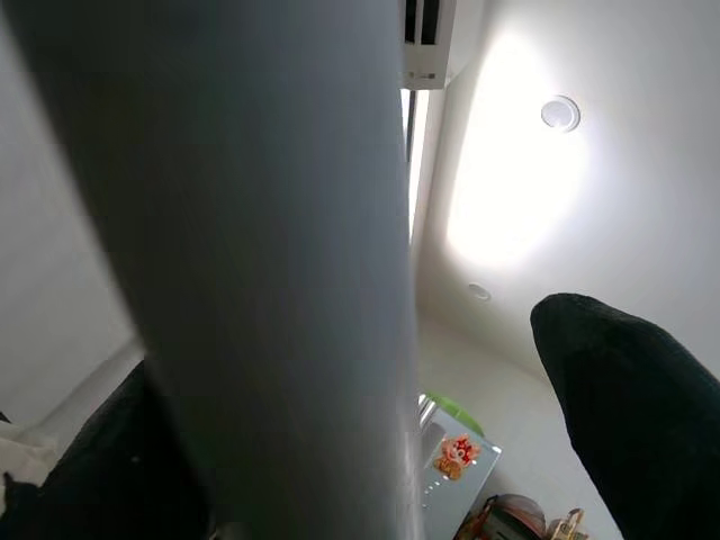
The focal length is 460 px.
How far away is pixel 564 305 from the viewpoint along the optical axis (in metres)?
0.09

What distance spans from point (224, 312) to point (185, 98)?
0.02 m

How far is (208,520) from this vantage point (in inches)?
2.74

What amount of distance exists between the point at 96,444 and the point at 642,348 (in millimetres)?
78

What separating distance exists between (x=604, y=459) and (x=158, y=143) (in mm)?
76

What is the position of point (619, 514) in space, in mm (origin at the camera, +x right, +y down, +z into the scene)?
(38, 37, 69)

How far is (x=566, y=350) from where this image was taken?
0.266 feet

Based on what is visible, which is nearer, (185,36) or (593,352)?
(185,36)

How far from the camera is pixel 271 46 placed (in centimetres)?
4.5

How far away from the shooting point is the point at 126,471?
60 millimetres

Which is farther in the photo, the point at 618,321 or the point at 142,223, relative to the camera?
the point at 618,321

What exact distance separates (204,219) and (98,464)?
3.6 centimetres

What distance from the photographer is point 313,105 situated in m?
0.05

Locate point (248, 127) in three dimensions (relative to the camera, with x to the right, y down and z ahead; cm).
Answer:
(-1.2, -1.4, 4.6)

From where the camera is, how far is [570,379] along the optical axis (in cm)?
7.8

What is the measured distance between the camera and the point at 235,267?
0.171 ft

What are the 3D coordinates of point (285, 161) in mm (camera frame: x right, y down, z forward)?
(-8, -11, 49)

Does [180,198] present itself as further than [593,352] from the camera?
No

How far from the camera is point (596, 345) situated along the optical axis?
0.07m

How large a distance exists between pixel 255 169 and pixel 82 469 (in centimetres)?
4.5
